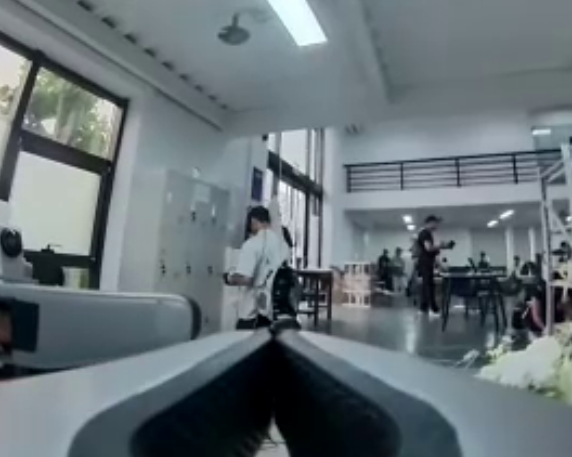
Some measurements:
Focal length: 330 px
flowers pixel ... x=540, y=362
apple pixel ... Apple not found
